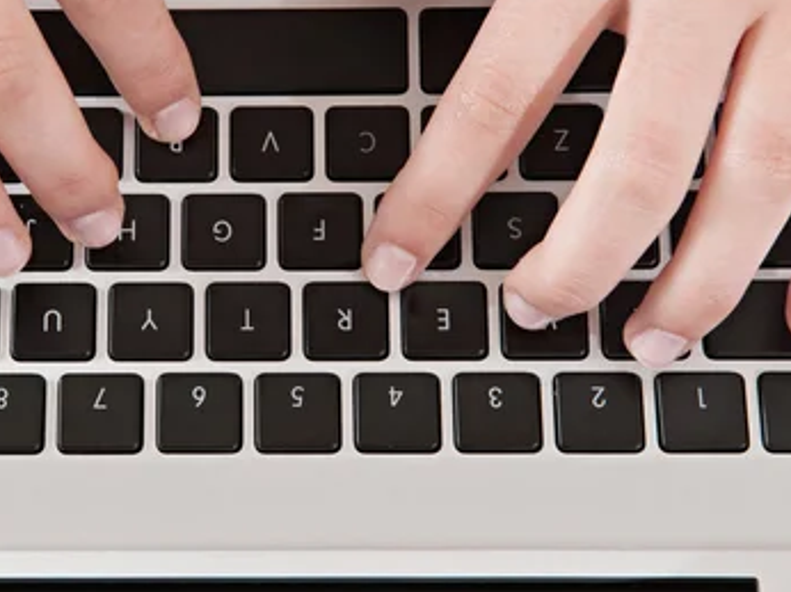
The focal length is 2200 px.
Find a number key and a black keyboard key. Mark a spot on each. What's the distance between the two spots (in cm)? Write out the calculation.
Number key: pixel (3, 414), depth ~ 41.8 cm
Black keyboard key: pixel (266, 53), depth ~ 43.3 cm
Difference across the image ~ 8.6 cm
Depth difference = 43.3 - 41.8 = 1.5 cm
Distance = sqrt(difference across the image**2 + depth difference**2) = sqrt(8.6**2 + 1.5**2) = 8.7 cm
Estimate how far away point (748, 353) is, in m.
0.423
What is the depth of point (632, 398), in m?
0.420
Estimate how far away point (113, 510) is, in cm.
41.8
